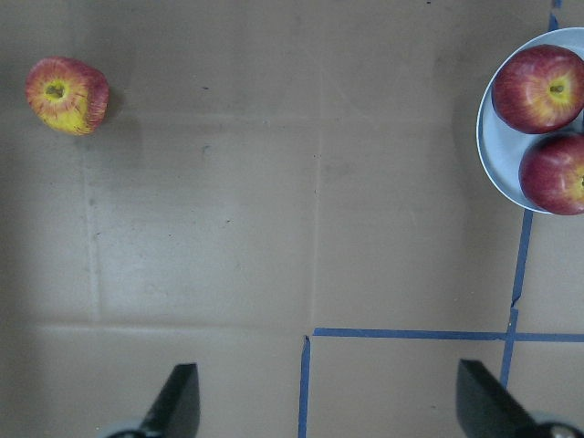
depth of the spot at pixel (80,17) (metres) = 0.424
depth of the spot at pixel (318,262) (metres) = 0.473
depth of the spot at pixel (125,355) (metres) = 0.496
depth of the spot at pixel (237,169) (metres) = 0.452
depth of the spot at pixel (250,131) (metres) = 0.445
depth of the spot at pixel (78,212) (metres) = 0.462
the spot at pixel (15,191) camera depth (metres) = 0.458
